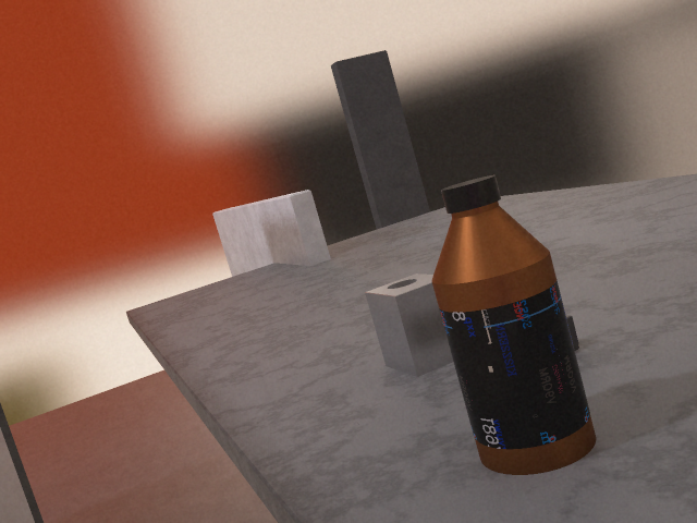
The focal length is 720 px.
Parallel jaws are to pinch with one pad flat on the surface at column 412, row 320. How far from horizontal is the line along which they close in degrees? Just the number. 0
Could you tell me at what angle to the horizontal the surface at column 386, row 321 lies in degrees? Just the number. 90
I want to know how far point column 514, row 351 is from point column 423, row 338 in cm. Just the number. 23
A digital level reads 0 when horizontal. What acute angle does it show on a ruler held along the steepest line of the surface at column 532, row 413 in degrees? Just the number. 90
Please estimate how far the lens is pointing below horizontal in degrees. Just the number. 7
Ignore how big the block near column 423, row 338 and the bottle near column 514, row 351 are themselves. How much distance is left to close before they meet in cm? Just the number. 16
